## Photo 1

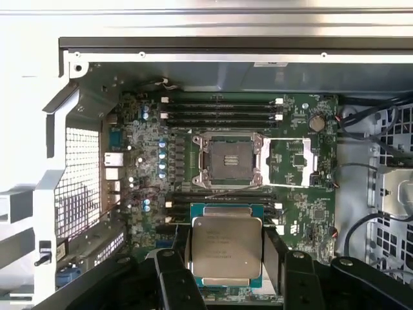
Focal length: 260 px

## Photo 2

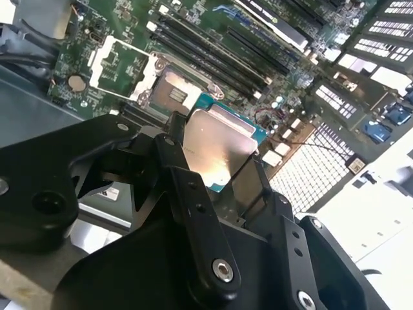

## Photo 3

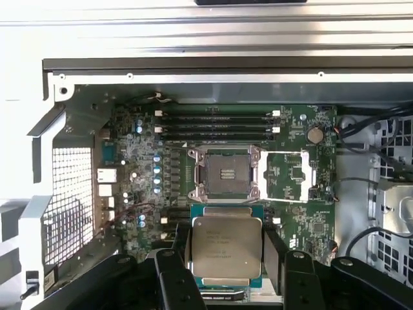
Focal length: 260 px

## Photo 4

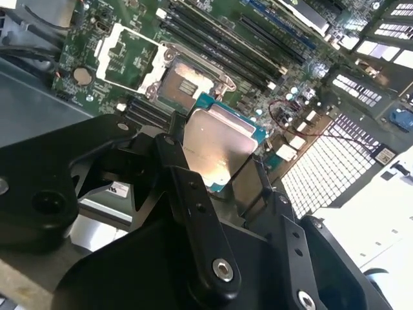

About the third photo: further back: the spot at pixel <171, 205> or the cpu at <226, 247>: the spot at pixel <171, 205>
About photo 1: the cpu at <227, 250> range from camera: 0.158 meters
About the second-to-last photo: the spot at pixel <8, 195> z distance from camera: 0.366 meters
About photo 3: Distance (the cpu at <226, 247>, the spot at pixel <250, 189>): 0.184 meters
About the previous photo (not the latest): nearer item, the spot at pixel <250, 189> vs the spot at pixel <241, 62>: the spot at pixel <241, 62>
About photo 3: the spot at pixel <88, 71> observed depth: 0.185 meters
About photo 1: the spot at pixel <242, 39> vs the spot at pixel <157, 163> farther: the spot at pixel <157, 163>
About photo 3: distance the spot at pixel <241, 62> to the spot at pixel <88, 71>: 0.111 meters
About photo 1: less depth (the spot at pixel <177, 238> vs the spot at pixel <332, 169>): the spot at pixel <177, 238>
